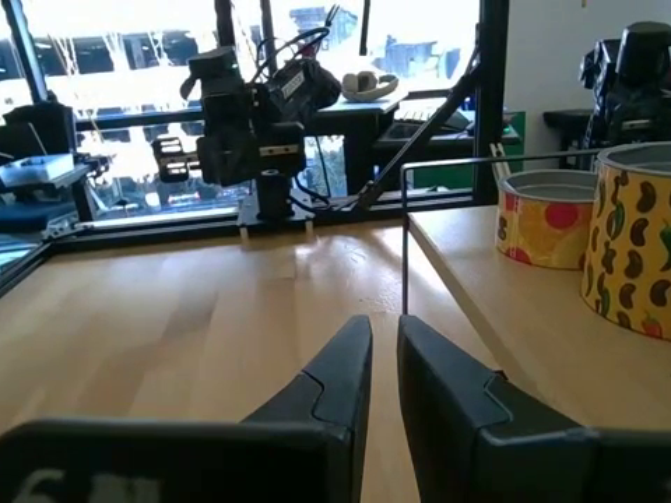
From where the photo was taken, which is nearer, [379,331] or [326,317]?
[379,331]

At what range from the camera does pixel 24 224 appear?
259.4 cm

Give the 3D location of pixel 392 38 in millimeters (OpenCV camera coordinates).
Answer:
(406, -1529, 3246)

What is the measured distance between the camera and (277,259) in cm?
63.9

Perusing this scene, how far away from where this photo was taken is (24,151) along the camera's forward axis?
200.2 cm

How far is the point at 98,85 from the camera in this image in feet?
10.252

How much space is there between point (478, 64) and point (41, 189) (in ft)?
5.622

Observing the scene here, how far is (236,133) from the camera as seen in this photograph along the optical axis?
56.2 cm

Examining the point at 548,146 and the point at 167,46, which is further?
the point at 548,146

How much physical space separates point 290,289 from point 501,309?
1.245 feet

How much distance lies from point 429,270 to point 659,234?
416 mm

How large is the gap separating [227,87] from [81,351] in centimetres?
34.6

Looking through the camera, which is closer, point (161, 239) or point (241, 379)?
point (241, 379)

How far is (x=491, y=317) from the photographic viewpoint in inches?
7.21

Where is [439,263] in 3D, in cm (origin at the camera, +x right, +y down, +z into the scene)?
(5.5, 0.6, 24.1)

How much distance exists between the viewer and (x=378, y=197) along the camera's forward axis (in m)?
0.781

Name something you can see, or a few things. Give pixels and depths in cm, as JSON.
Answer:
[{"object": "raised shelf", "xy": [545, 348], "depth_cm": 15.9}, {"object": "red-and-yellow can", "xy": [545, 217], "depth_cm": 21.3}]

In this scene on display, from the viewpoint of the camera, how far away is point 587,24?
10.572 feet
